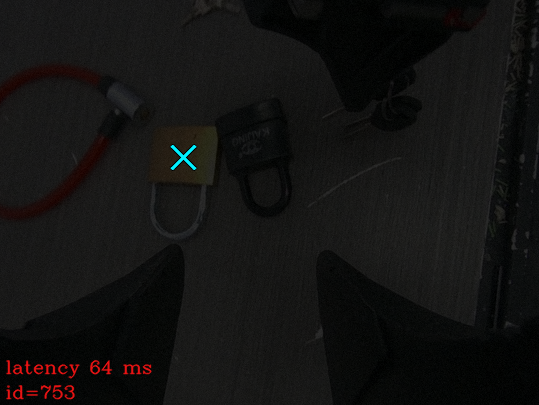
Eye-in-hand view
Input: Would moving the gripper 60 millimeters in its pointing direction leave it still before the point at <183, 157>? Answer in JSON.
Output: {"estimate": true}
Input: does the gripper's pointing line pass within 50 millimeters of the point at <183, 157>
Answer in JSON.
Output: {"estimate": false}
